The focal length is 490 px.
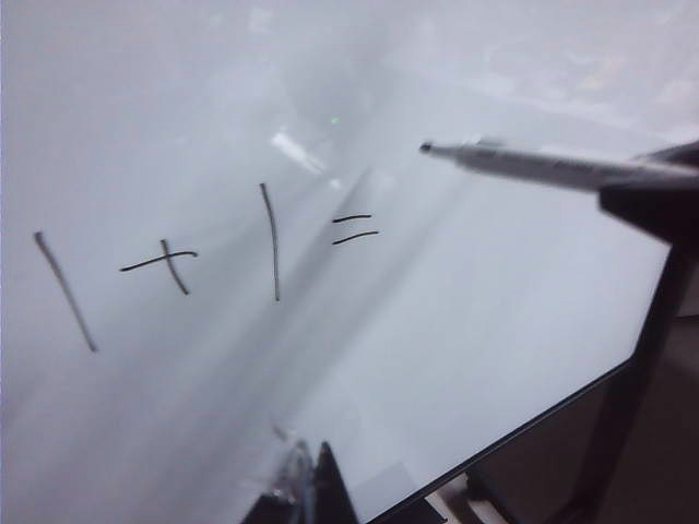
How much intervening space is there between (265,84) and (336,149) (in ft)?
0.162

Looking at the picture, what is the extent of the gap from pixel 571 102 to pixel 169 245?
267mm

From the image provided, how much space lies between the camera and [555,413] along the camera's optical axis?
0.562 meters

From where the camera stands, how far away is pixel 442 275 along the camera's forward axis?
345 mm

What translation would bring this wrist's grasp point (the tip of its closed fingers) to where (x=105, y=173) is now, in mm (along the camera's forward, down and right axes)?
(109, -75, -95)

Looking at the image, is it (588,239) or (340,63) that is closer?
(340,63)

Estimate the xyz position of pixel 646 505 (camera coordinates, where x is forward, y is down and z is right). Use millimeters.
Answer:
(1129, 553, 653)

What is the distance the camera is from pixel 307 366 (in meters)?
0.317

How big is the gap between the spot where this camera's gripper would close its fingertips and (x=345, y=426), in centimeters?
28.5

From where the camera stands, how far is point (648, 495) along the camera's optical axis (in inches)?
45.27

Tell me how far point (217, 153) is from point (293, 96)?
4.4 cm

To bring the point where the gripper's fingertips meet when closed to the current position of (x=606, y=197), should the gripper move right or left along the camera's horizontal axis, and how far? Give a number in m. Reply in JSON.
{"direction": "right", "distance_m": 0.103}

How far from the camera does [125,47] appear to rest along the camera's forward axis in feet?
0.617

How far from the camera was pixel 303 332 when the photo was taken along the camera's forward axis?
11.89 inches

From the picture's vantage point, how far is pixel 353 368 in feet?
1.121

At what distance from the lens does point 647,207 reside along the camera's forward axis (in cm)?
17.9

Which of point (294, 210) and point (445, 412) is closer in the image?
point (294, 210)

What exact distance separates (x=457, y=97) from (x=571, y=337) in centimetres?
31.3

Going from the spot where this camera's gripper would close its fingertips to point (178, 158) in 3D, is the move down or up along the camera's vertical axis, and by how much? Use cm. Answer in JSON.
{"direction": "up", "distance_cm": 8.4}

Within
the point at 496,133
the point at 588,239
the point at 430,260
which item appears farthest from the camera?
the point at 588,239

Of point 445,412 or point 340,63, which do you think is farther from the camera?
point 445,412

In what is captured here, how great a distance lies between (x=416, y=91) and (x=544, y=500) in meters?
1.151

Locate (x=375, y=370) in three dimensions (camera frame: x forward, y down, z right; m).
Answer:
(0.356, 0.077, 0.012)

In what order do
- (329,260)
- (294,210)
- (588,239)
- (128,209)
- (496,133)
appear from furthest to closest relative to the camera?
(588,239)
(496,133)
(329,260)
(294,210)
(128,209)

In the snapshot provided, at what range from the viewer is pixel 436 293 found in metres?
0.350

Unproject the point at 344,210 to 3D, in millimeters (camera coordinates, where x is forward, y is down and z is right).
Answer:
(275, -30, -8)

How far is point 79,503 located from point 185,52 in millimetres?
244
